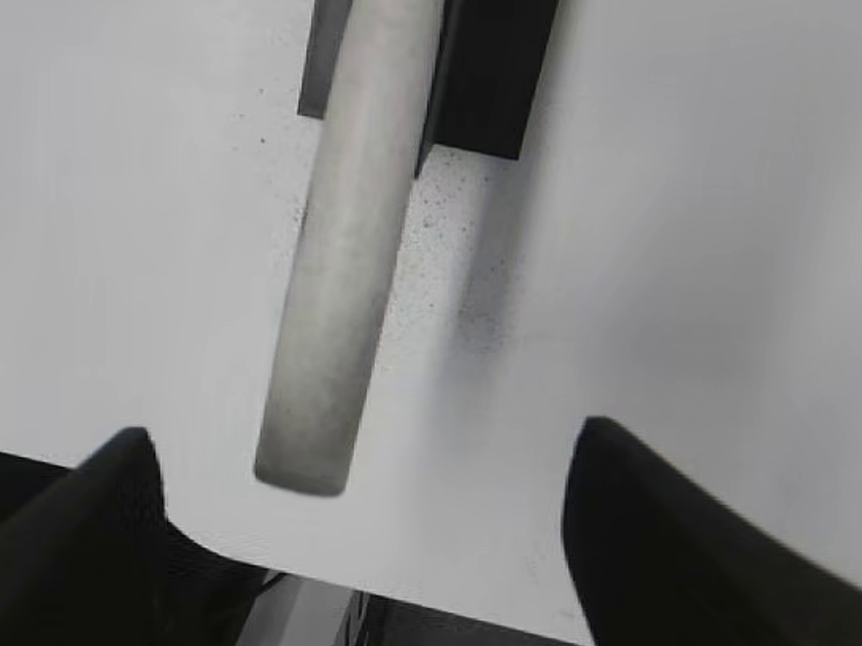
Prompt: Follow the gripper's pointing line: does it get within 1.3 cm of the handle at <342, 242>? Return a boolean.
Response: False

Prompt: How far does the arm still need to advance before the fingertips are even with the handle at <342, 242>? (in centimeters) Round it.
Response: About 3 cm along the axis.

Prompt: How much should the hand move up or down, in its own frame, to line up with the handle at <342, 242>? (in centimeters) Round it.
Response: Move the gripper 3 cm up.

